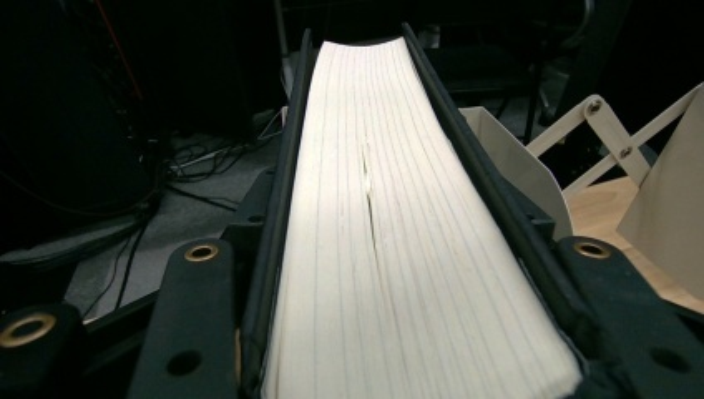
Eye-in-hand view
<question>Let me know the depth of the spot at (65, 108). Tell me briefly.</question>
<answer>About 43.4 inches.</answer>
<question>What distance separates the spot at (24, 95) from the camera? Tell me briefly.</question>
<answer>The depth is 41.2 inches.</answer>
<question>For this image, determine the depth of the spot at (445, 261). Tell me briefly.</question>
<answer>Estimated at 2.9 inches.</answer>
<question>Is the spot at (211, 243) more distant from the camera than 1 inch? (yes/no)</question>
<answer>Yes</answer>
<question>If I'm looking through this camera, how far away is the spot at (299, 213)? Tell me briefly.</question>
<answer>3.4 inches, roughly.</answer>
